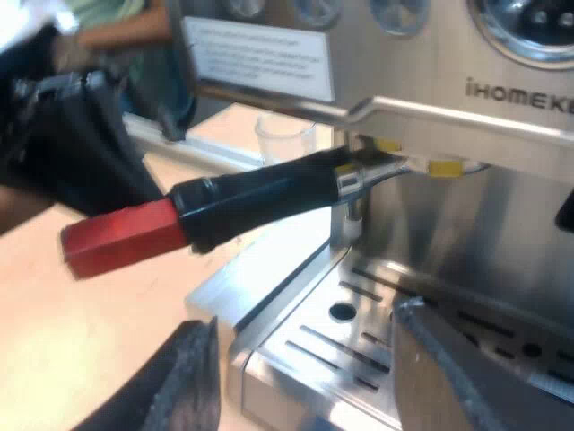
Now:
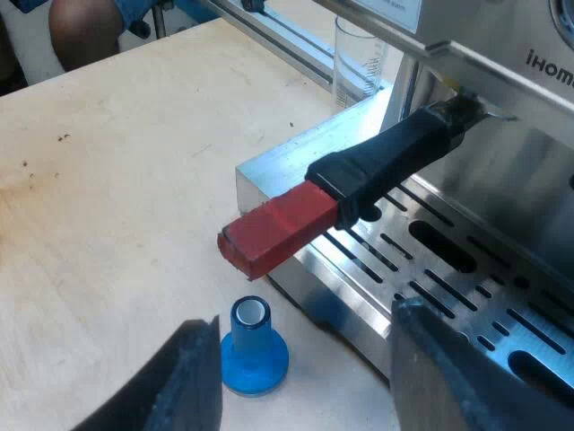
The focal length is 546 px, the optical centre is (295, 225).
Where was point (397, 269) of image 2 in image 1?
[389, 370]
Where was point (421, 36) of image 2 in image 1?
[340, 101]
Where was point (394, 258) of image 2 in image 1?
[383, 358]
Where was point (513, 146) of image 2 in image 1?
[474, 203]
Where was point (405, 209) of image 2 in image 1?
[381, 299]
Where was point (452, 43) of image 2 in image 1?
[375, 99]
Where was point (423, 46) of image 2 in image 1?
[344, 111]
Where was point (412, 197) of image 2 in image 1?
[384, 283]
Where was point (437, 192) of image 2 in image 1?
[409, 272]
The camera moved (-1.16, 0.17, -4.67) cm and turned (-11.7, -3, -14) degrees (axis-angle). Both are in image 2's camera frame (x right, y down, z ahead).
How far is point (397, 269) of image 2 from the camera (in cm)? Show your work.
Same point in image 1: (389, 370)
Lens distortion: small
Without the rotation = (389, 370) rotated by (11.7, 3, 14) degrees = (391, 278)
Parallax in y = 278 − 269 = 9 px, too small to triangulate
Estimated depth ≈ 37.8 cm
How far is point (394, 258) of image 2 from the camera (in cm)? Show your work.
Same point in image 1: (383, 358)
Lens distortion: small
Without the rotation = (383, 358) rotated by (11.7, 3, 14) degrees = (388, 266)
Parallax in y = 266 − 258 = 8 px, too small to triangulate
Estimated depth ≈ 38.3 cm
